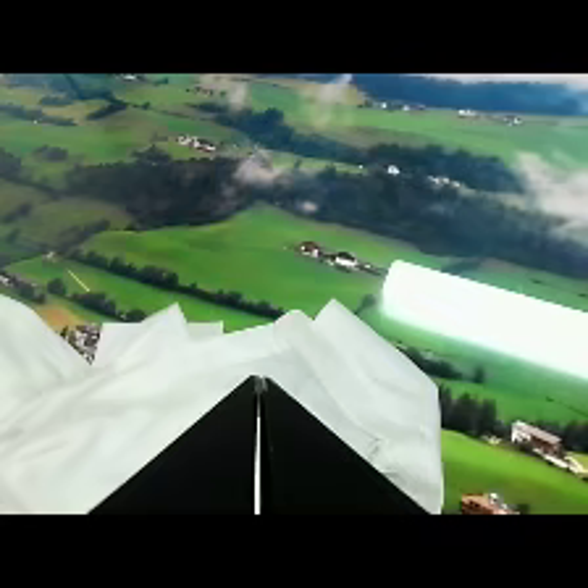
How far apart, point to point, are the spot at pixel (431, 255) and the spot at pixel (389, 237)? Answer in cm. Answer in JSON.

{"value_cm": 4.3}

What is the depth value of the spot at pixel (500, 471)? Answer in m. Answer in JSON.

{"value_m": 0.438}

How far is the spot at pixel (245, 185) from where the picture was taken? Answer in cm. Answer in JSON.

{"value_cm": 61.4}

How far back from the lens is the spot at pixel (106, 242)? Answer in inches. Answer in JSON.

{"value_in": 23.7}

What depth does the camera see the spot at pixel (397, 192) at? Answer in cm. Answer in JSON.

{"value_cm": 58.3}

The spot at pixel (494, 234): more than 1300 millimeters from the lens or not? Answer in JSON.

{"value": false}

